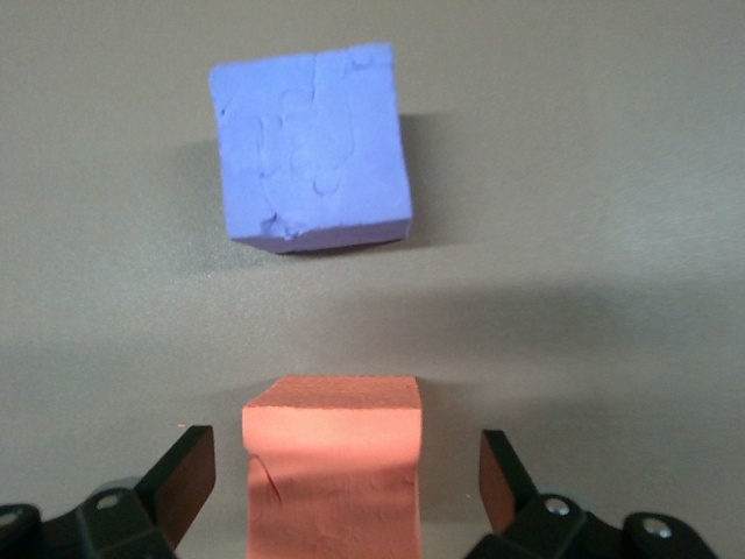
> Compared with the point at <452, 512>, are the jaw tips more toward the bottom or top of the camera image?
top
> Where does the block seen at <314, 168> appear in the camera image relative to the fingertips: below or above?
above
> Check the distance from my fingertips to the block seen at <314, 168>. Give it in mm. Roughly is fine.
102 millimeters
